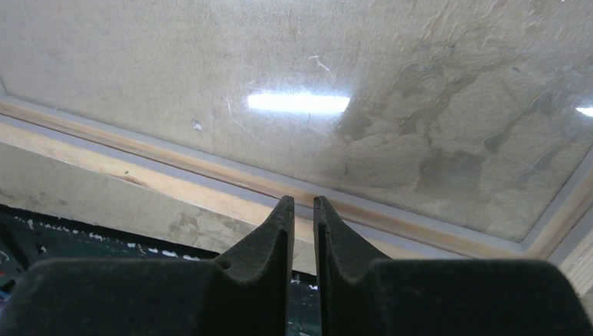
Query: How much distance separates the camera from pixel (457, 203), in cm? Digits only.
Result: 14.5
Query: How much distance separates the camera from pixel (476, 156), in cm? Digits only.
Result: 13.0
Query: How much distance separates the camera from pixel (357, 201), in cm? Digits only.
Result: 16.1
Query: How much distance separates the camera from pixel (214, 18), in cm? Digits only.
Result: 13.7
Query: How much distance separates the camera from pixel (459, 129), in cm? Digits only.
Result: 12.7
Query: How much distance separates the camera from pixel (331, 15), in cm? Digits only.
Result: 12.1
